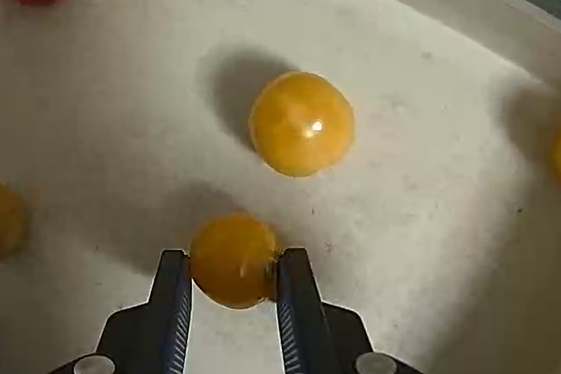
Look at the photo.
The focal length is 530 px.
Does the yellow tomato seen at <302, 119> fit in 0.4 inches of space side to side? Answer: nope
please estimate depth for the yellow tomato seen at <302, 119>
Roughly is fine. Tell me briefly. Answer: About 5 inches from the camera.
